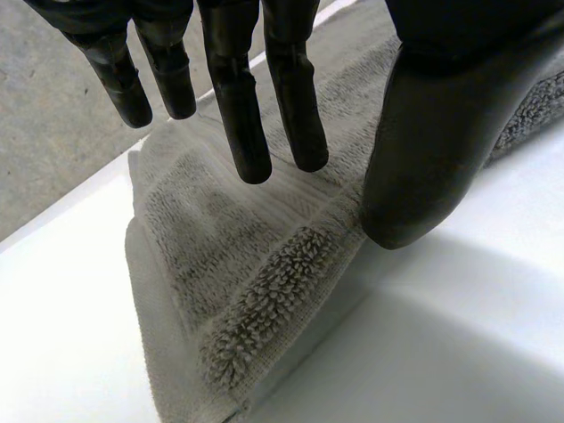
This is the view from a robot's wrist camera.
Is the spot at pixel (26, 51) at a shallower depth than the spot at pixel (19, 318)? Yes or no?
no
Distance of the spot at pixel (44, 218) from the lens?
approximately 0.483 m
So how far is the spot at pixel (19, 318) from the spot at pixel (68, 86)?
approximately 0.390 m
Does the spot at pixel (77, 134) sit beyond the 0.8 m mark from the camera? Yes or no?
no
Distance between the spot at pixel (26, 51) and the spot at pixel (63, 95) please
approximately 0.066 m
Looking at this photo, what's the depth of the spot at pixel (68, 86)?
approximately 0.506 m
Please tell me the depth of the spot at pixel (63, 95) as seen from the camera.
approximately 0.506 m
